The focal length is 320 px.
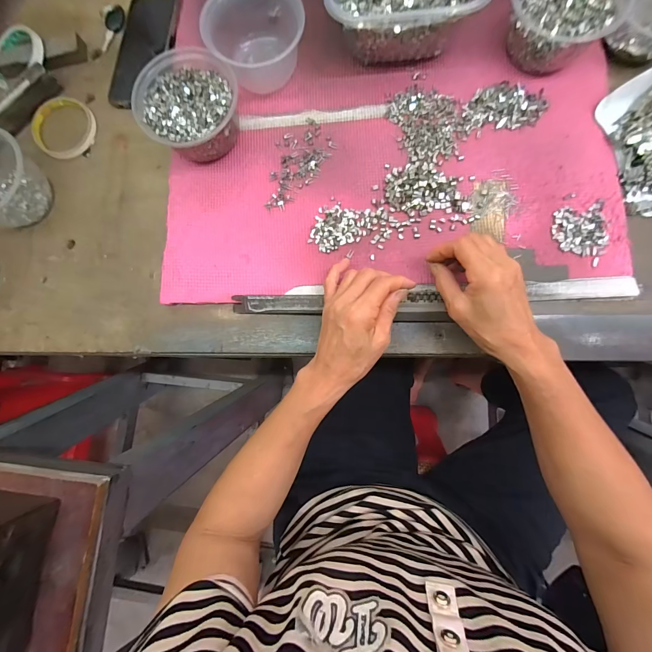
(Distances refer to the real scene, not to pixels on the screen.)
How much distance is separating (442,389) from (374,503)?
67.9 centimetres

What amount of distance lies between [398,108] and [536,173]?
0.177 meters

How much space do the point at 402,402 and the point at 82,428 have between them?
70.6 cm

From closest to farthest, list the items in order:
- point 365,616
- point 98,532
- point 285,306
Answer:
point 365,616 → point 285,306 → point 98,532

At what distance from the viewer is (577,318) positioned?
348mm

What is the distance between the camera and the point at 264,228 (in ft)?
1.271

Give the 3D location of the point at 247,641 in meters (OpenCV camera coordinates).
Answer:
(-0.050, 0.202, 0.206)

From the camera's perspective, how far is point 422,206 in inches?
14.60

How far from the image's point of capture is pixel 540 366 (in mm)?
282

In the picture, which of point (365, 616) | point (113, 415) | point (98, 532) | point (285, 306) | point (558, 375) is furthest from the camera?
point (113, 415)

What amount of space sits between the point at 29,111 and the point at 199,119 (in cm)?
28.1

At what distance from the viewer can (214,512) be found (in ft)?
1.054

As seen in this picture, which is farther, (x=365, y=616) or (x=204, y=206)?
(x=204, y=206)

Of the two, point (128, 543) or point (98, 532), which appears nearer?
point (98, 532)

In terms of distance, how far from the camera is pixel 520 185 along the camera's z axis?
36.8 cm

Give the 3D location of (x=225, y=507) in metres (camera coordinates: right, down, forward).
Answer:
(-0.099, 0.179, 0.319)

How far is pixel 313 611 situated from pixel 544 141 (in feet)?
1.661

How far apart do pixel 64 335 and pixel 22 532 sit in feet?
0.746

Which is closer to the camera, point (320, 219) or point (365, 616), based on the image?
point (365, 616)

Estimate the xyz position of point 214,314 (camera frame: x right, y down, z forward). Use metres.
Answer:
(-0.134, -0.014, 0.390)

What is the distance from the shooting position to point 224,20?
371 millimetres

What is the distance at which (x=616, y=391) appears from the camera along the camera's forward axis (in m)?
0.514

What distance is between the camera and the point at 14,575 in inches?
14.16
